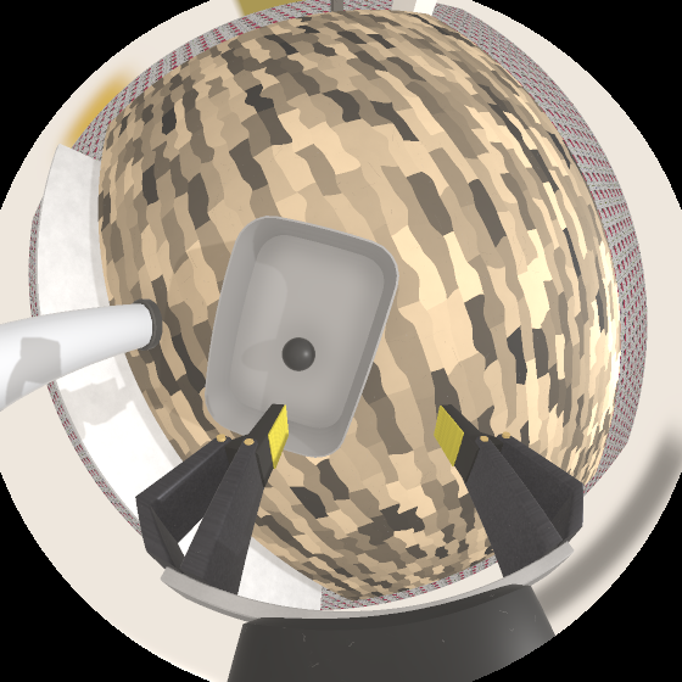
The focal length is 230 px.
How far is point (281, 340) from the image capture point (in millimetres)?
302

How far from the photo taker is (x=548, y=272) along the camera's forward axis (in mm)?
283

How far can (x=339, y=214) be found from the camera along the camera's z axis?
27.6 cm

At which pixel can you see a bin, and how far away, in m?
[291,303], 0.294 m

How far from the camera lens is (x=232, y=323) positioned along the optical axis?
0.896 feet

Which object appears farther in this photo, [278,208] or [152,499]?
[278,208]

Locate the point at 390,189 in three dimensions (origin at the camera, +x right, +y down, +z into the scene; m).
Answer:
(0.070, -0.216, 0.268)

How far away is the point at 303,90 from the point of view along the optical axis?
0.745 ft

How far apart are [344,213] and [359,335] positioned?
16.9 centimetres

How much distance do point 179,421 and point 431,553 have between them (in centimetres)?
72.9

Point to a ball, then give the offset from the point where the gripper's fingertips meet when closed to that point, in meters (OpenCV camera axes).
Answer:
(298, 353), offset (-0.064, -0.038, 0.124)

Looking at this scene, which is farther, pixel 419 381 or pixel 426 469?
pixel 426 469

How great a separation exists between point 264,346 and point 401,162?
1.120ft

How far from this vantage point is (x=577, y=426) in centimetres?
34.6

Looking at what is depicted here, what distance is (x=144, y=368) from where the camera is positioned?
1.031ft

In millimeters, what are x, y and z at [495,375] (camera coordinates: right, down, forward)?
(256, 58, 315)

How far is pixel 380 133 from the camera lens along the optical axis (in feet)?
0.82

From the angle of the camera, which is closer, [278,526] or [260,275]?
[260,275]

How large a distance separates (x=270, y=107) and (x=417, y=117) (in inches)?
10.11
